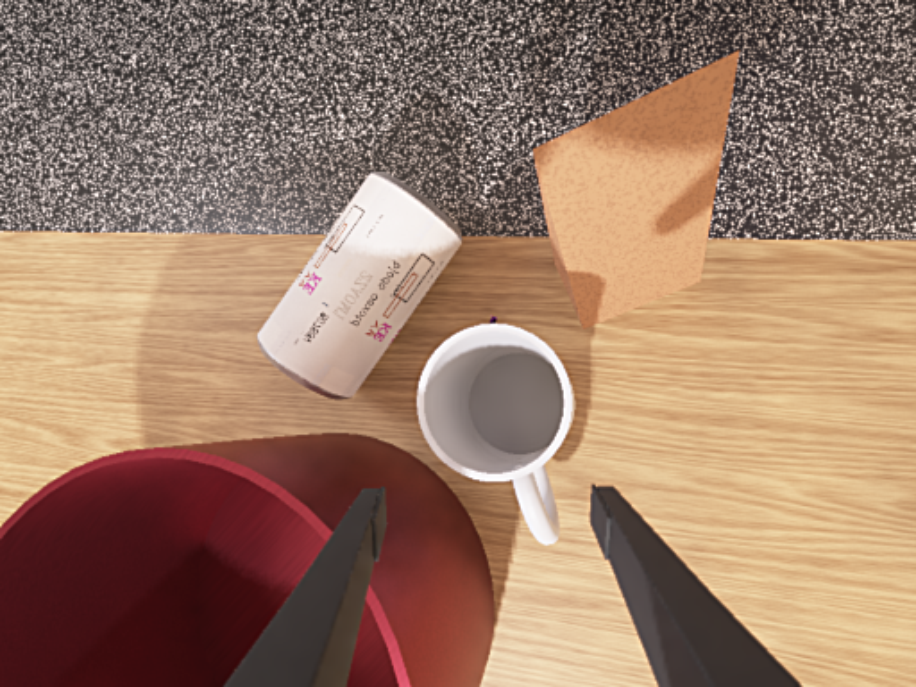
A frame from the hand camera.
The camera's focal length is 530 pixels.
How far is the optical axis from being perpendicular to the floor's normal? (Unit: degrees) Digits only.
75
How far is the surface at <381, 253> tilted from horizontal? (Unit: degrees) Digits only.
23
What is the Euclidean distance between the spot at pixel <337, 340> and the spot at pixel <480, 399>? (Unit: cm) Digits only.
9.3
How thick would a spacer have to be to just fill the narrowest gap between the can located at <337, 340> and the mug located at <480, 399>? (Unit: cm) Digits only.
4.6
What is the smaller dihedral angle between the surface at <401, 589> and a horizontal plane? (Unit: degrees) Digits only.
90
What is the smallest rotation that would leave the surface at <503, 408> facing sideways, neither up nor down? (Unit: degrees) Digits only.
90
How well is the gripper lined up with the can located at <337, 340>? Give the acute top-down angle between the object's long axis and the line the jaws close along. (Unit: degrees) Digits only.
53
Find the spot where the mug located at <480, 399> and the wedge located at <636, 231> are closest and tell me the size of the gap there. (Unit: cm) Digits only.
2.5
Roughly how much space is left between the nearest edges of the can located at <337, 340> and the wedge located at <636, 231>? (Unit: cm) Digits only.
5.2
